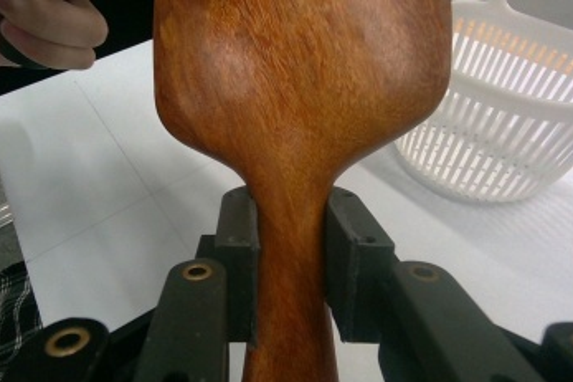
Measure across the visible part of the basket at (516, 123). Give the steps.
Physical size ≈ 13.8 cm
Opposite edges: (473, 198), (547, 22)
Apparent size = √((547 - 473)² + (198 - 22)²) = 191 px
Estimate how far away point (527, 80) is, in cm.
27.4
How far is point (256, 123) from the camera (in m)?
0.085
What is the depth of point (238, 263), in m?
0.073
